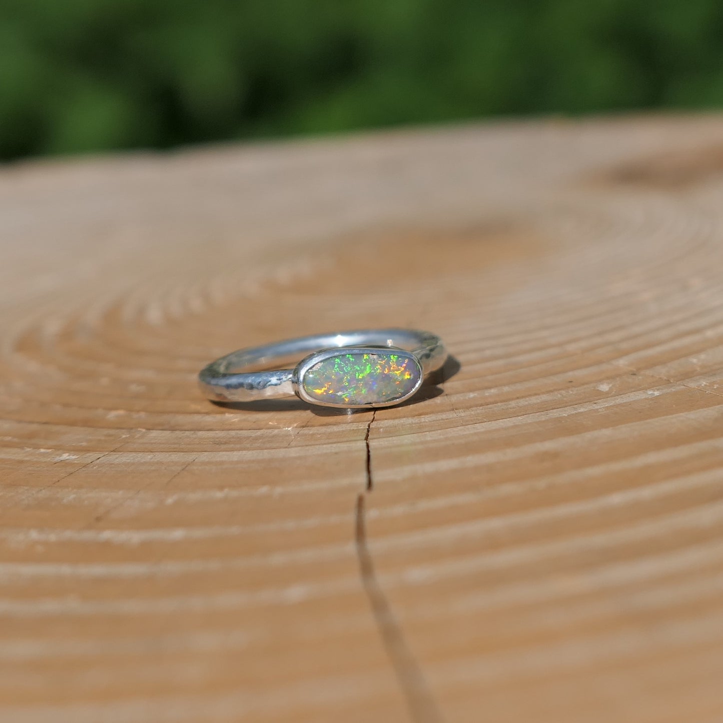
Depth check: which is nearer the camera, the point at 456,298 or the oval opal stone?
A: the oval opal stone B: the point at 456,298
A: the oval opal stone
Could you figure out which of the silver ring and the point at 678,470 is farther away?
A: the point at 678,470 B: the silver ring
B: the silver ring
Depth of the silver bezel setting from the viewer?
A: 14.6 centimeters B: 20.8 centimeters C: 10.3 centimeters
C: 10.3 centimeters
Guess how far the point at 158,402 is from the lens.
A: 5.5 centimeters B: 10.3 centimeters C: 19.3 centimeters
B: 10.3 centimeters
